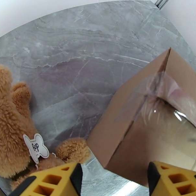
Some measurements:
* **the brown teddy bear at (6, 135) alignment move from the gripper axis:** Left: 125mm, up: 1mm.
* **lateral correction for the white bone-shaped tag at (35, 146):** Left: 102mm.
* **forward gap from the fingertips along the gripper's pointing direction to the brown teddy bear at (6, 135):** 19mm.
